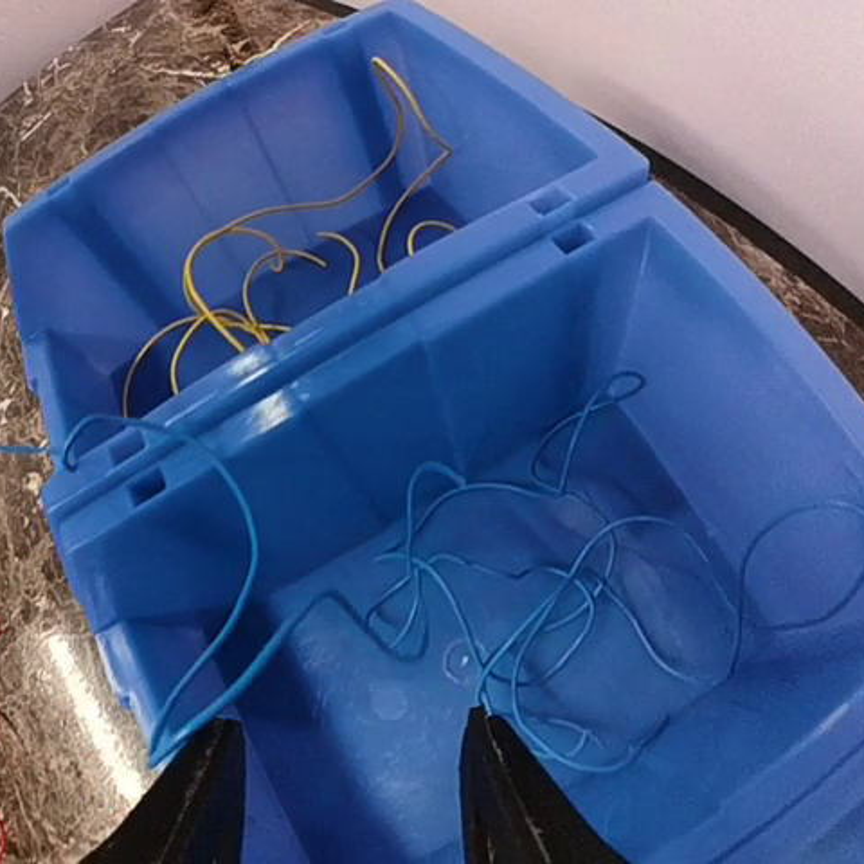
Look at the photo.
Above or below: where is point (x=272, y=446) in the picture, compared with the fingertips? above
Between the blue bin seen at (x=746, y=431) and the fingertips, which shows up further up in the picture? the blue bin seen at (x=746, y=431)
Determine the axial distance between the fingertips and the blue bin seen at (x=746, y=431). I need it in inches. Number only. 3.2
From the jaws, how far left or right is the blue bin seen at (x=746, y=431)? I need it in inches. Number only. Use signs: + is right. 4.6
